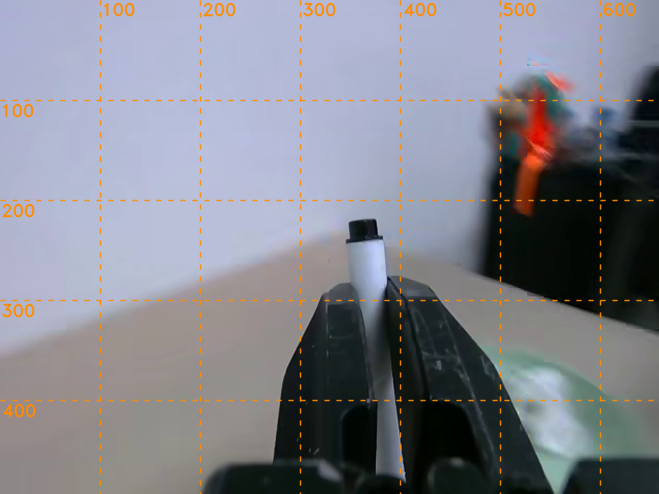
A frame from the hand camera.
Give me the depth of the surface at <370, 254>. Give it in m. approximately 0.096 m
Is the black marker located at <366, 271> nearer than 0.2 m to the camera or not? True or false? true
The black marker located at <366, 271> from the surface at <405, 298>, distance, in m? approximately 0.015 m
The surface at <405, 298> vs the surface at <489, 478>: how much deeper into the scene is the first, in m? approximately 0.027 m
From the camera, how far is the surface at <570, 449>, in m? approximately 0.317 m
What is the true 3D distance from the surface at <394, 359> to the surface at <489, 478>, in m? approximately 0.029 m
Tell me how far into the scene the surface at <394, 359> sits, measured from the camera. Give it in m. approximately 0.082 m
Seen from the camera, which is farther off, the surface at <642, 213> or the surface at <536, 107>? the surface at <536, 107>
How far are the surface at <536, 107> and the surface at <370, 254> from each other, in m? approximately 1.190 m
